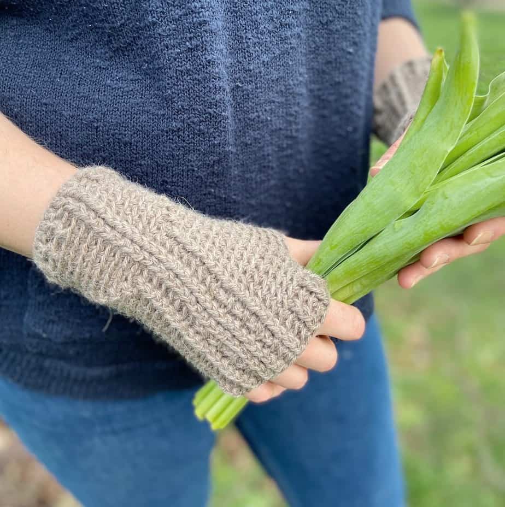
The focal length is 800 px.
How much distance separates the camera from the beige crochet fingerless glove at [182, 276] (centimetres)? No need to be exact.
46
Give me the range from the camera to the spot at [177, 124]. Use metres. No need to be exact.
0.50
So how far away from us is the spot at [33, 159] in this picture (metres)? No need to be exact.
0.46
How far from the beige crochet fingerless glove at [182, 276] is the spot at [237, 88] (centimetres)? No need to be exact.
13
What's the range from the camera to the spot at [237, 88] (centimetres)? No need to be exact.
51
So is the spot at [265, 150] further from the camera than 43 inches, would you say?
no
